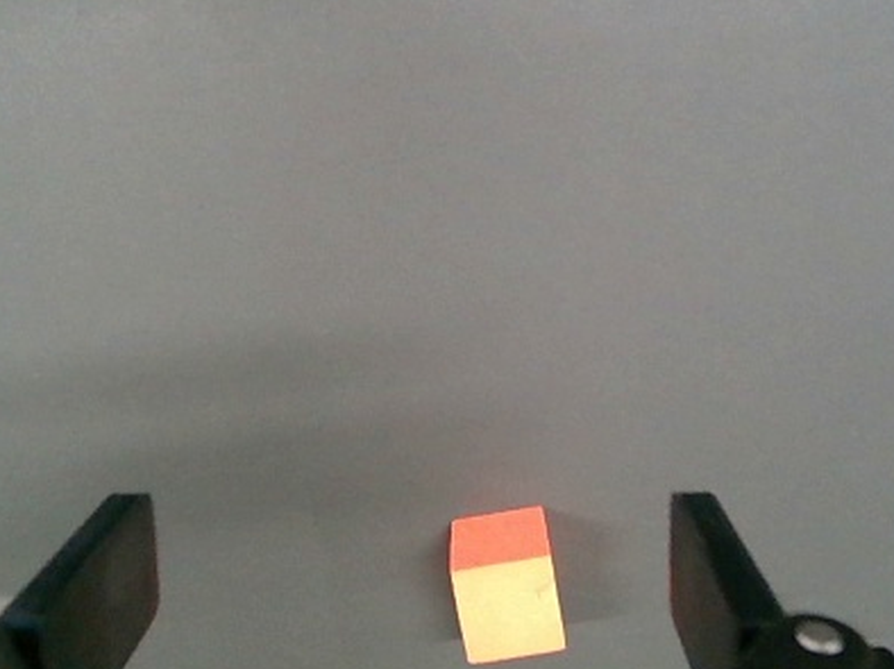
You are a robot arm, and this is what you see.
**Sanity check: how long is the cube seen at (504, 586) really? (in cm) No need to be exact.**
9

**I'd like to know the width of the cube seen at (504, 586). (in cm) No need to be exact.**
6

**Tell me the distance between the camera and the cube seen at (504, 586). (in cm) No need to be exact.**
52

